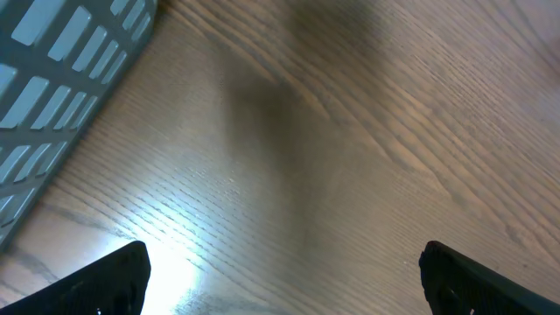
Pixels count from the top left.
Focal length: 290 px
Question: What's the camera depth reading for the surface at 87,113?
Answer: Around 0.222 m

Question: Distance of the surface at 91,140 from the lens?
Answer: Around 0.237 m

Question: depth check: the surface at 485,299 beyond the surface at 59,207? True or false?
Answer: False

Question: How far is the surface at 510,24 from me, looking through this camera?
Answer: Around 0.318 m

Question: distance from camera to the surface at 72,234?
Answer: Around 0.236 m

